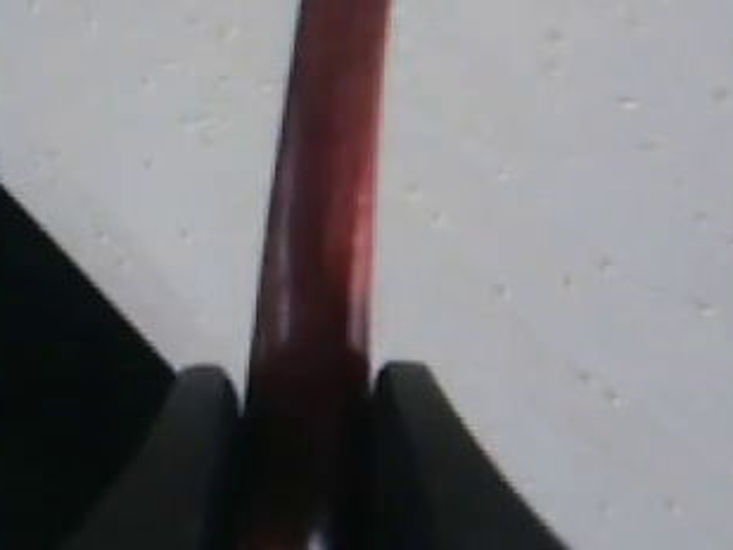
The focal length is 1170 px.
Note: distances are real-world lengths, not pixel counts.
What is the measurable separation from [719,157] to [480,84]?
0.054 metres

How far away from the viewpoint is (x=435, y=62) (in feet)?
0.875

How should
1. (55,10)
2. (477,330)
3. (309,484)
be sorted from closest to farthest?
(309,484), (477,330), (55,10)

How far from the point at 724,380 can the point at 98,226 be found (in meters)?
0.169

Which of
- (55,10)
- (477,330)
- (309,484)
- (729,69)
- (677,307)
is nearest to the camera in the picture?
(309,484)

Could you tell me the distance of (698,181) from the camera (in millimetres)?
249

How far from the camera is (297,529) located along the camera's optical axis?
0.353 ft

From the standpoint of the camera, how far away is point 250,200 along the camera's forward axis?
300mm

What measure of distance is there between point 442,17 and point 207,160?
0.077 m

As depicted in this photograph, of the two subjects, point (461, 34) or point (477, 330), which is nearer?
point (461, 34)

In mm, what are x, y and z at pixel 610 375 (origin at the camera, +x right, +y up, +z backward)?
(55, -22, -271)

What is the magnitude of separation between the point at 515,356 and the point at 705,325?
1.75 inches

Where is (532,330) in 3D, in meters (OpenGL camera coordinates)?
(0.038, -0.013, -0.277)

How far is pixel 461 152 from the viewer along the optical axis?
271 mm

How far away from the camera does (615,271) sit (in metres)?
0.263

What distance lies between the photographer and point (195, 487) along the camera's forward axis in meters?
0.093

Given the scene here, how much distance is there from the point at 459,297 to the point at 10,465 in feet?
0.562

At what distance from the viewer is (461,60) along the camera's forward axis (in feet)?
0.865

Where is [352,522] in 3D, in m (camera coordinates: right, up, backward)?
(-0.001, -0.022, -0.110)

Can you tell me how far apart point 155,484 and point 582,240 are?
185 millimetres

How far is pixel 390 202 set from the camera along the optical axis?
283 millimetres

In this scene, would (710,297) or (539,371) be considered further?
(539,371)

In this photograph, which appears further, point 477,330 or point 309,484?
point 477,330
